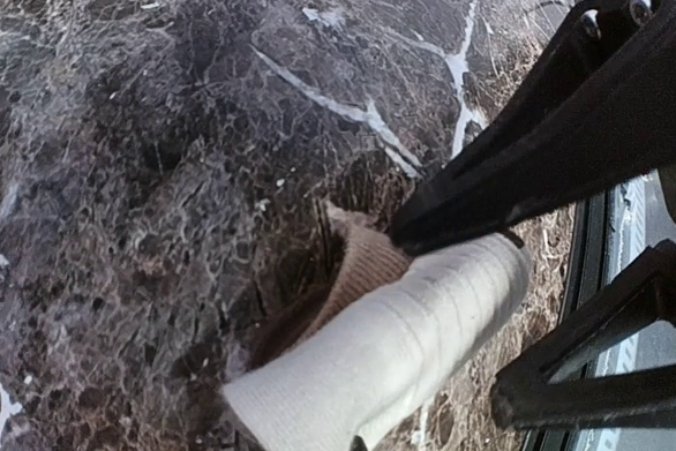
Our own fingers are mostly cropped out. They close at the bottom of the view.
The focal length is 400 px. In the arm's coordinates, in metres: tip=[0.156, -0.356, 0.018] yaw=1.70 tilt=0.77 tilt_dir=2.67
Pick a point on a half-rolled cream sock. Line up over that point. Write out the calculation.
Half-rolled cream sock: at (388, 352)
Spot straight below the gripper: (328, 450)
Offset right in the picture ≈ 0.004 m
Offset up in the picture ≈ 0.027 m
Picture right, in the arm's axes = (cos(yaw), sin(yaw)) = (cos(1.70), sin(1.70)) = (-0.129, 0.992)
Picture up, in the arm's axes = (-sin(yaw), cos(yaw)) = (-0.992, -0.129)
Move = offset right · picture right + offset up · picture up = 0.004 · (-0.129, 0.992) + 0.027 · (-0.992, -0.129) = (-0.027, 0.000) m
Target = tip + move = (0.156, -0.356) + (-0.027, 0.000) = (0.129, -0.356) m
Length of the move = √((-0.027)² + 0.000²) = 0.027 m
Lined up before moving (within 0.02 m)? 0.027 ≥ 0.02, so no
